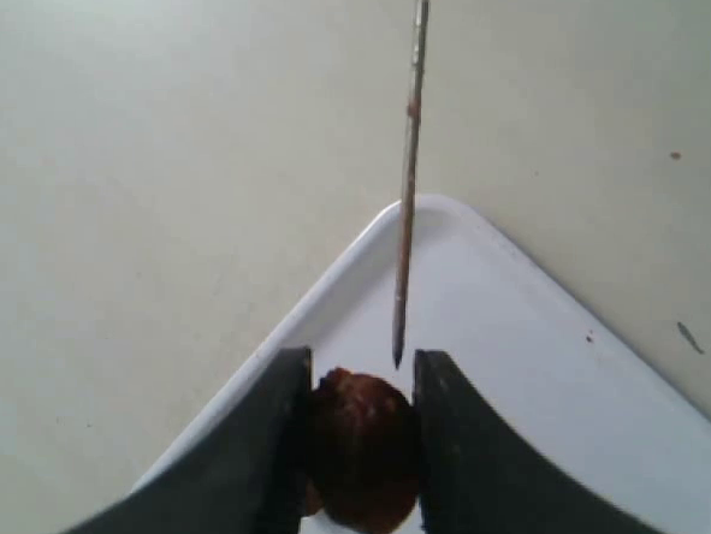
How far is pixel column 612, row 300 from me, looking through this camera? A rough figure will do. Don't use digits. two hundred thirty-three millimetres
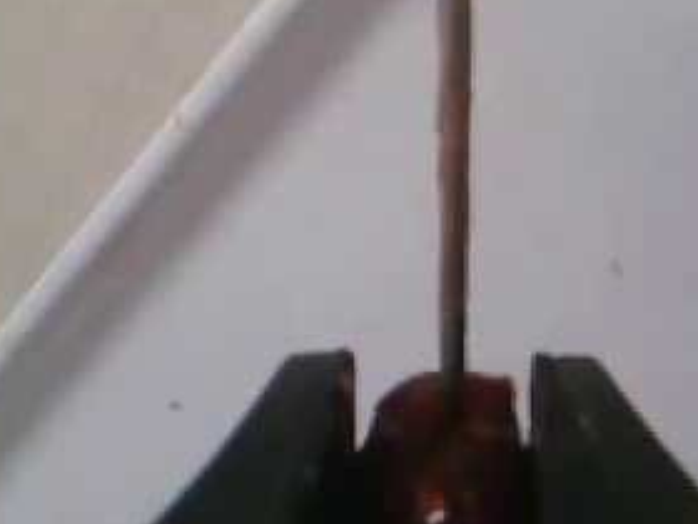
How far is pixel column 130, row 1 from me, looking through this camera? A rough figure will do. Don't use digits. two hundred seventy millimetres
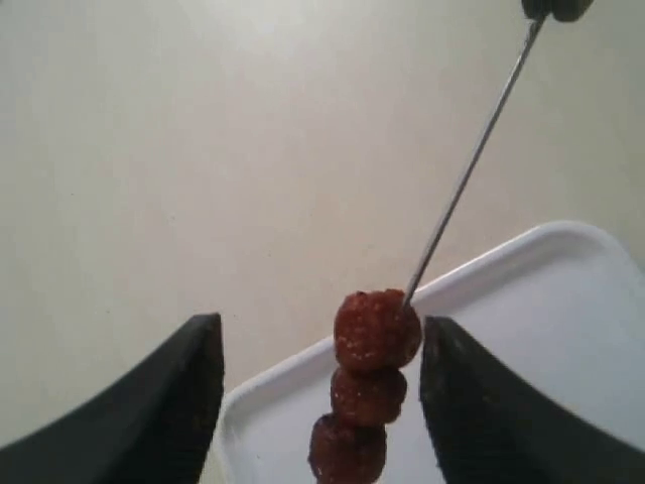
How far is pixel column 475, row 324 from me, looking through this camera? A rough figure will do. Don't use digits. two hundred seventy-six millimetres
